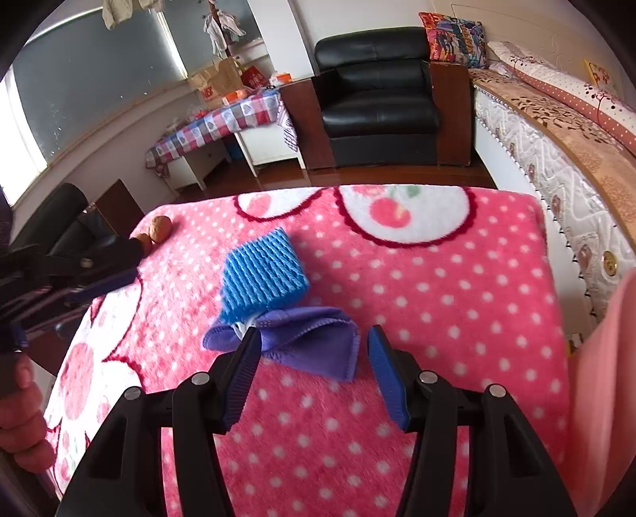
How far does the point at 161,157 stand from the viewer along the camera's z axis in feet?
4.890

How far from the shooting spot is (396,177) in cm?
109.9

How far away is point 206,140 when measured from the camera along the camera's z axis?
133.4 cm

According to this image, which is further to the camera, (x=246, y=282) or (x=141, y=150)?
(x=141, y=150)

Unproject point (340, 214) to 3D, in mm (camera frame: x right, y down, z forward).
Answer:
(21, -48, 206)

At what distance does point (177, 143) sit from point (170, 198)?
59.2 cm

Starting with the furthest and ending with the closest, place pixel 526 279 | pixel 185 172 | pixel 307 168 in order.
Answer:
1. pixel 185 172
2. pixel 307 168
3. pixel 526 279

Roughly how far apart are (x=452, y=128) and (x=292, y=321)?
1208 millimetres

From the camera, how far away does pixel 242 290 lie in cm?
15.0

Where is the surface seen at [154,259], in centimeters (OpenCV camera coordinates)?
(-20.9, -1.4, 26.7)

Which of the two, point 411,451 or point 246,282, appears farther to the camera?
point 246,282

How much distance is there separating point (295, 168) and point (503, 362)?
1.540 m

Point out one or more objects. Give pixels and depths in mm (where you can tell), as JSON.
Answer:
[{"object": "black armchair", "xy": [378, 99], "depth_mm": 962}, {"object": "blue foam fruit net", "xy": [262, 274]}, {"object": "crumpled purple cloth", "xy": [313, 341], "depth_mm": 126}, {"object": "bed", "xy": [557, 131]}, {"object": "pink dotted blanket", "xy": [456, 286], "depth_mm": 137}]

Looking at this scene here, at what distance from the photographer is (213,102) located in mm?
1369

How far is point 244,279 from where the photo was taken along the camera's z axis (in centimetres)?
16.0

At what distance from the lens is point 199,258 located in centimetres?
23.3

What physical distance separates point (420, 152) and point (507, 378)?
3.971 feet

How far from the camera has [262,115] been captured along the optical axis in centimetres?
114.0
